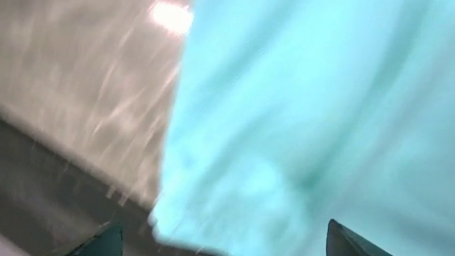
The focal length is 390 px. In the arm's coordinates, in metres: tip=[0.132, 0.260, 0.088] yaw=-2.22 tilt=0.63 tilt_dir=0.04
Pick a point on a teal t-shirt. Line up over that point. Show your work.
Teal t-shirt: pixel (356, 98)
Spot straight below the gripper: (286, 166)
Error right in the picture ≈ 0.033 m
Error up in the picture ≈ 0.040 m
Picture right, in the arm's axes = (cos(yaw), sin(yaw)) = (cos(-2.22), sin(-2.22)) = (-0.605, -0.797)
Picture up, in the arm's axes = (-sin(yaw), cos(yaw)) = (0.797, -0.605)
Move = error right * picture right + error up * picture up = 0.033 * (-0.605, -0.797) + 0.040 * (0.797, -0.605) = (0.012, -0.051) m
New position = tip + move = (0.132, 0.260) + (0.012, -0.051) = (0.144, 0.209) m
Length of the move = sqrt(0.012^2 + (-0.051)^2) = 0.052 m
Lined up before the move (within 0.02 m)? 0.052 >= 0.02, so no
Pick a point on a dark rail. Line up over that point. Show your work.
Dark rail: pixel (71, 215)
Spot straight below the gripper: (286, 166)
Error right in the picture ≈ -0.169 m
Error up in the picture ≈ -0.064 m
Picture right, in the arm's axes = (cos(yaw), sin(yaw)) = (cos(-2.22), sin(-2.22)) = (-0.605, -0.797)
Picture up, in the arm's axes = (-sin(yaw), cos(yaw)) = (0.797, -0.605)
Move = error right * picture right + error up * picture up = -0.169 * (-0.605, -0.797) + (-0.064) * (0.797, -0.605) = (0.051, 0.173) m
New position = tip + move = (0.132, 0.260) + (0.051, 0.173) = (0.183, 0.433) m
Length of the move = sqrt(0.051^2 + 0.173^2) = 0.180 m
Lined up before the move (within 0.02 m)? 0.180 >= 0.02, so no
